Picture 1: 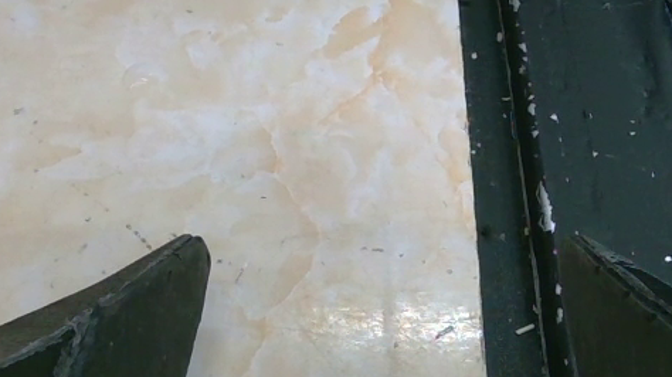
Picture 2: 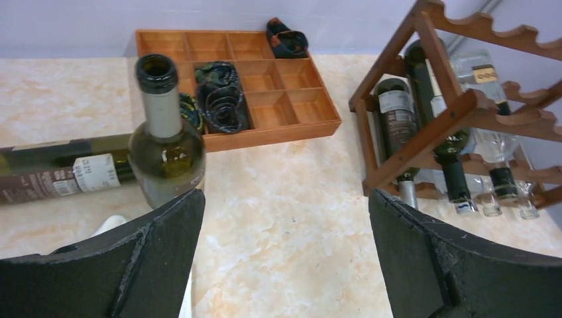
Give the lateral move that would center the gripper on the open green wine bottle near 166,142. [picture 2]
Looks like 0.107 m to the left.
